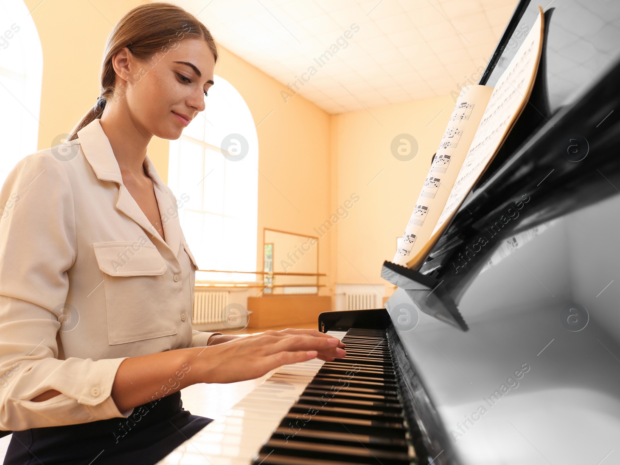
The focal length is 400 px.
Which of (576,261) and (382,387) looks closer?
(576,261)

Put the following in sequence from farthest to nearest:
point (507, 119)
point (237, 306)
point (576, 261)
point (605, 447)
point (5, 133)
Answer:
point (237, 306) > point (5, 133) > point (507, 119) > point (576, 261) > point (605, 447)

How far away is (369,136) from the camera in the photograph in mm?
9132

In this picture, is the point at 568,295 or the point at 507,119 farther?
the point at 507,119

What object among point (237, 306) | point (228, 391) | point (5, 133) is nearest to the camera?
point (228, 391)

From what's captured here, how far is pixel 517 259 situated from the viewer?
544 millimetres

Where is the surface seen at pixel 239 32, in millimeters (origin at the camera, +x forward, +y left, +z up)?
(6342, 1107, 3137)

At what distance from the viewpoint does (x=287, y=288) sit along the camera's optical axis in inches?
318

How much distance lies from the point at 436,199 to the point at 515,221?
0.23 meters

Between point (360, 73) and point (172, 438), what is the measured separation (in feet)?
25.1

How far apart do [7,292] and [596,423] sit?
78 centimetres

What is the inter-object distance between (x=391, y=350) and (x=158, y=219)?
0.71m

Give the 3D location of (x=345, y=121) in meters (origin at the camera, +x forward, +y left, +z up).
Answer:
(9.41, -0.84, 2.60)

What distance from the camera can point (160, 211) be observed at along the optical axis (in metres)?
1.13

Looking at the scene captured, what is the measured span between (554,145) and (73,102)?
16.8ft

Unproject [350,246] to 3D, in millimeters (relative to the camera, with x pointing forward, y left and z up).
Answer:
(9182, -936, -315)

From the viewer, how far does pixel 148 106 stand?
0.98 m

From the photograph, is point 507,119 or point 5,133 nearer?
point 507,119

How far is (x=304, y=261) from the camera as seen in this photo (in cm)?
856

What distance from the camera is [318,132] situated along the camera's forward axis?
9076mm

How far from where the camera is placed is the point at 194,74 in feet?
3.32

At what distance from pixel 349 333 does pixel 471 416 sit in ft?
2.81

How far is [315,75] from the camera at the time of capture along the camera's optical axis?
7706 millimetres
